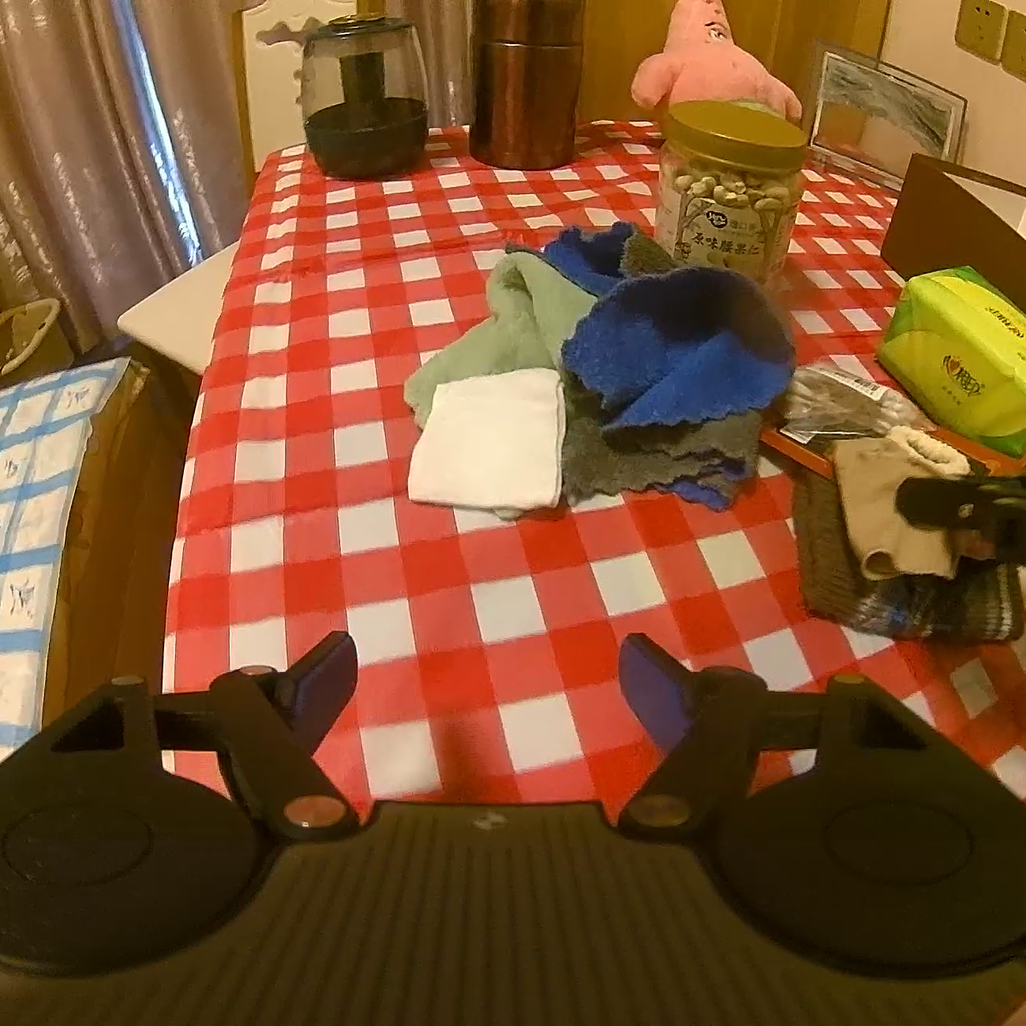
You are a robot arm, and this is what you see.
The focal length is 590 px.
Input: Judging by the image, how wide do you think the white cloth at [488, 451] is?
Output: Approx. 0.071 m
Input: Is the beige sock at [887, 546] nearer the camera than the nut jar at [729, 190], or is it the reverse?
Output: The beige sock
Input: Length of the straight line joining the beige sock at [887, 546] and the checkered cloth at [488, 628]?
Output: Approx. 0.166 m
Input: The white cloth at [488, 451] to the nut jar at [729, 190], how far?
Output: Approx. 0.221 m
